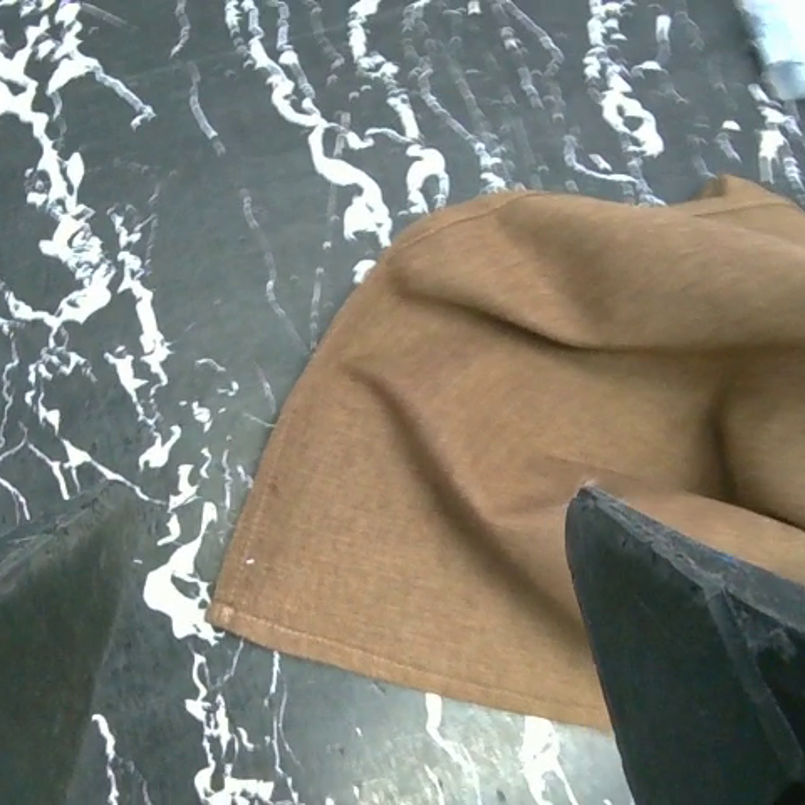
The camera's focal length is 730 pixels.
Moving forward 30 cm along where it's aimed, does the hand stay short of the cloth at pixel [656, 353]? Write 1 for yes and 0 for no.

0

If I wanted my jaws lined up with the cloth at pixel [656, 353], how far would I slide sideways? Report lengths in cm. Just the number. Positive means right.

15

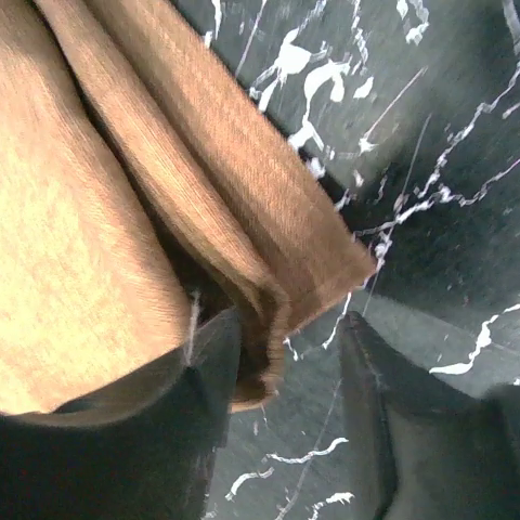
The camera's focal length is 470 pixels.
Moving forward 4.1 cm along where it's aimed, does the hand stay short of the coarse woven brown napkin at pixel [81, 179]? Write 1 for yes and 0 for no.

1

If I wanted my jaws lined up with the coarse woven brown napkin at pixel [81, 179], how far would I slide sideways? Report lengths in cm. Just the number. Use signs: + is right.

-8

